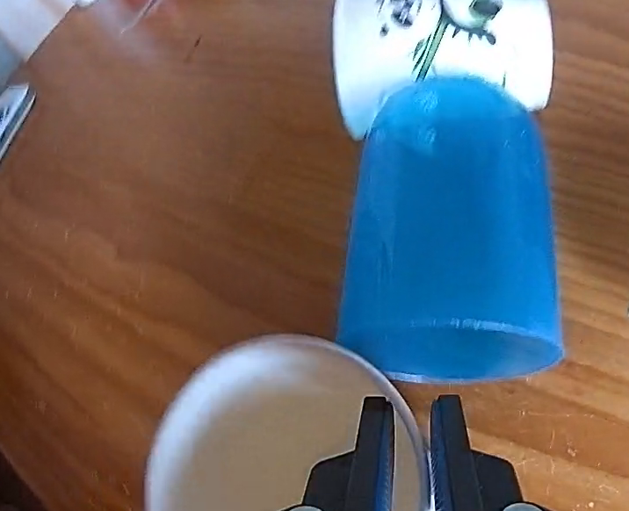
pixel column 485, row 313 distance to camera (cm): 13.5
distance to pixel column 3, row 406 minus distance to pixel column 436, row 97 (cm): 9.3
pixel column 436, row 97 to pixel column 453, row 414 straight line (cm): 12.1
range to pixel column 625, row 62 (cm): 21.6
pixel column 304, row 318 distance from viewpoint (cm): 22.2
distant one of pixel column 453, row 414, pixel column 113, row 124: pixel column 113, row 124
